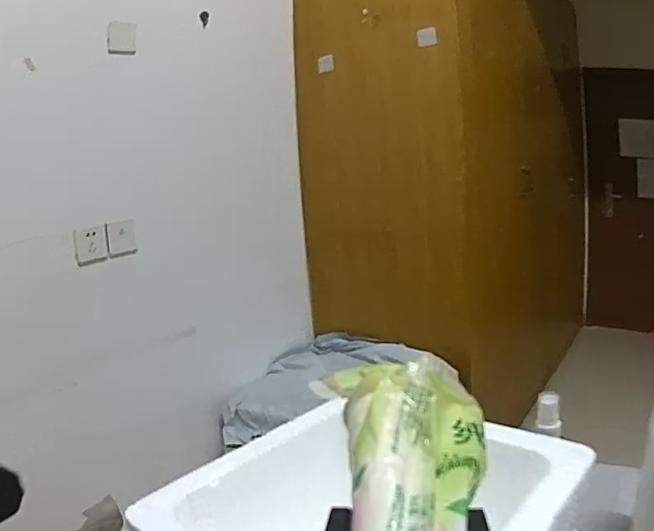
How long would a straight line from the spot at column 628, row 224 to the spot at column 221, row 233 be, in metres? Format: JSON
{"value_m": 3.11}
Estimate the extra distance from the camera to the spot at column 572, row 31 compared with the spot at column 221, row 233. Measure in metres. Format: JSON
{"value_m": 1.61}
Of the spot at column 424, row 62 and the spot at column 117, row 267, which is a longer way from the camera? Format: JSON
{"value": "spot at column 424, row 62"}
